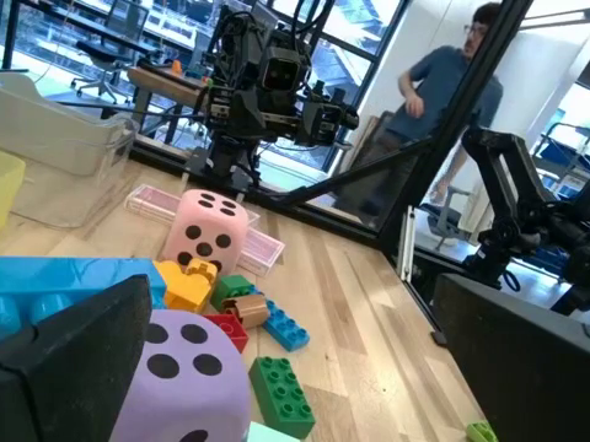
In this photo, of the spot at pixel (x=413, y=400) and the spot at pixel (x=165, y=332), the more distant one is the spot at pixel (x=413, y=400).
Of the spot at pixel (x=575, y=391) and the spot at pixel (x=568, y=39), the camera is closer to the spot at pixel (x=575, y=391).
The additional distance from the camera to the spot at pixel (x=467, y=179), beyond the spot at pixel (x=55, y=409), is 3.570 m.
